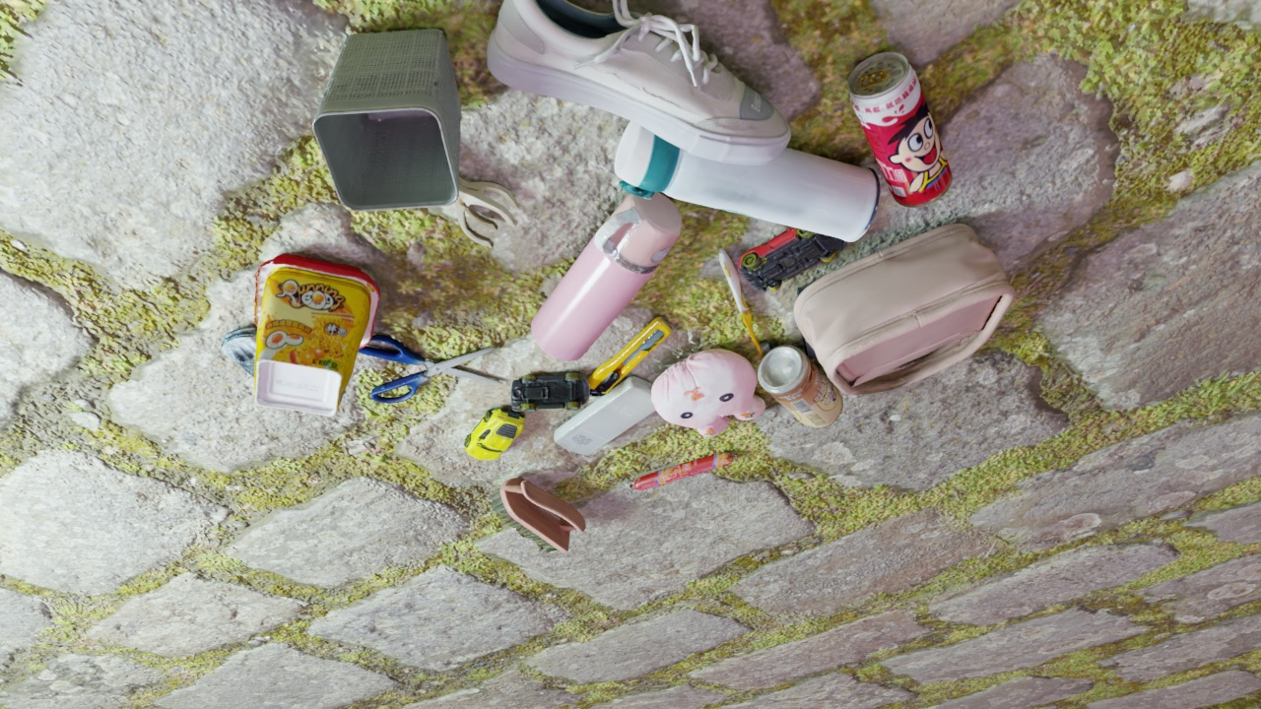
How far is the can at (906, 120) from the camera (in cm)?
75.3
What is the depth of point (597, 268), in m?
0.82
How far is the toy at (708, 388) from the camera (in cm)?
103.9
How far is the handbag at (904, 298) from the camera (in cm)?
93.6
